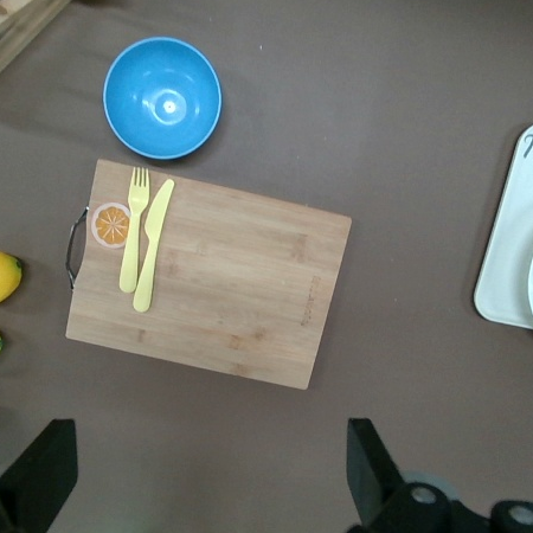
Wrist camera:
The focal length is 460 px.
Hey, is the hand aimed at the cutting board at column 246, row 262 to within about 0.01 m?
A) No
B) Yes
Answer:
A) No
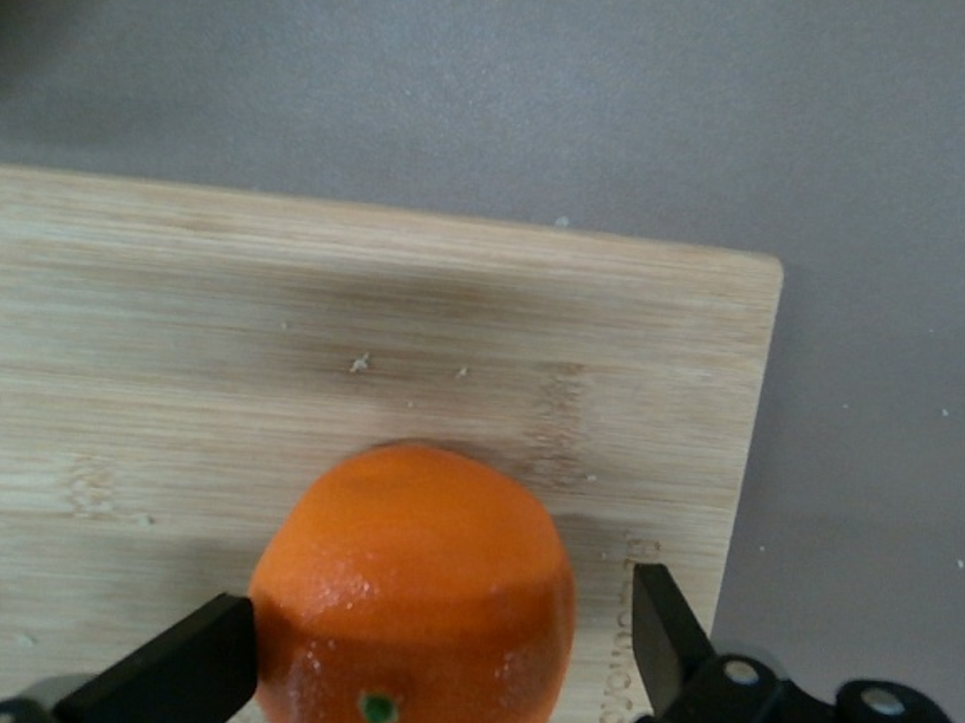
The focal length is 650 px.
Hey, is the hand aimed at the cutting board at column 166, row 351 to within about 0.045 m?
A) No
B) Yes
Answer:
A) No
